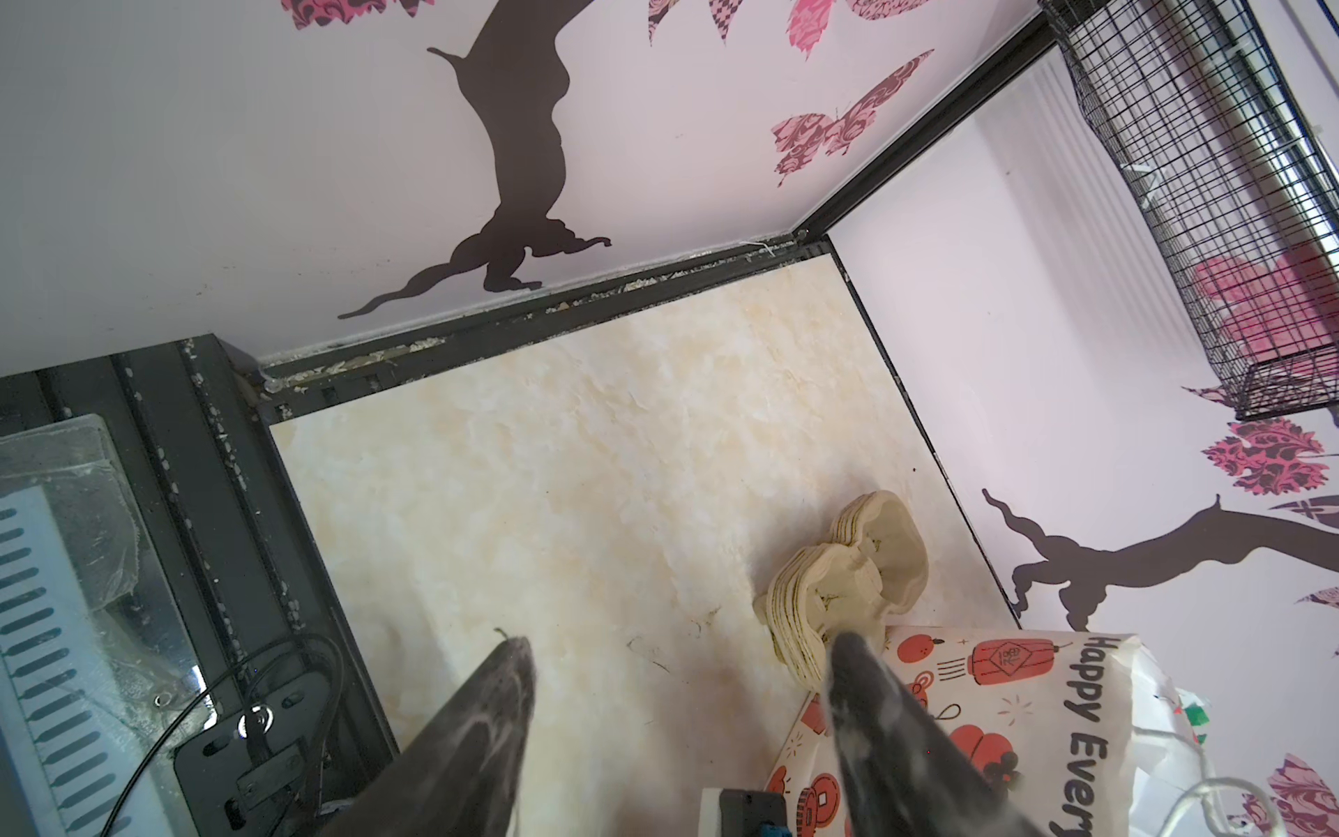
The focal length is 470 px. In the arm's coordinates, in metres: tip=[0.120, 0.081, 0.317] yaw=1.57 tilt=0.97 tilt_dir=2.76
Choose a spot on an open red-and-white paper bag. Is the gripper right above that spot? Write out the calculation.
Open red-and-white paper bag: at (1015, 696)
Spot straight below the gripper: (470, 630)
Error right in the picture ≈ 0.335 m
Error up in the picture ≈ -0.041 m
Picture right, in the arm's axes = (cos(yaw), sin(yaw)) = (cos(1.57), sin(1.57)) = (0.001, 1.000)
Picture up, in the arm's axes = (-sin(yaw), cos(yaw)) = (-1.000, 0.001)
Move = error right · picture right + error up · picture up = 0.335 · (0.001, 1.000) + (-0.041) · (-1.000, 0.001) = (0.041, 0.335) m
New position = tip + move = (0.120, 0.081) + (0.041, 0.335) = (0.161, 0.416) m
Length of the move = √(0.041² + 0.335²) = 0.337 m
Lined up (within 0.02 m)? 0.337 ≥ 0.02, so no
